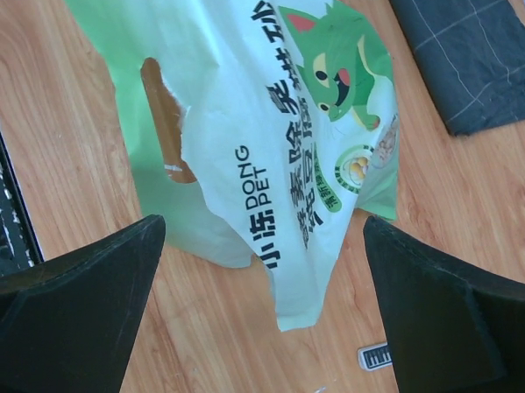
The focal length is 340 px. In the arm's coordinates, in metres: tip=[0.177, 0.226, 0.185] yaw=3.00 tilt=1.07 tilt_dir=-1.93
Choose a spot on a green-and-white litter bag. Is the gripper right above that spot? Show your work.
Green-and-white litter bag: pixel (254, 104)
Where the gripper would land: (245, 227)
Error right in the picture ≈ -0.001 m
Error up in the picture ≈ 0.061 m
Picture right, in the arm's axes = (cos(yaw), sin(yaw)) = (cos(3.00), sin(3.00)) = (-0.990, 0.141)
Picture up, in the arm's axes = (-sin(yaw), cos(yaw)) = (-0.141, -0.990)
Move = error right × picture right + error up × picture up = -0.001 × (-0.990, 0.141) + 0.061 × (-0.141, -0.990) = (-0.008, -0.061) m
Target = tip + move = (0.177, 0.226) + (-0.008, -0.061) = (0.169, 0.165) m
Length of the move = √((-0.008)² + (-0.061)²) = 0.062 m
Lined up (within 0.02 m)? 0.062 ≥ 0.02, so no
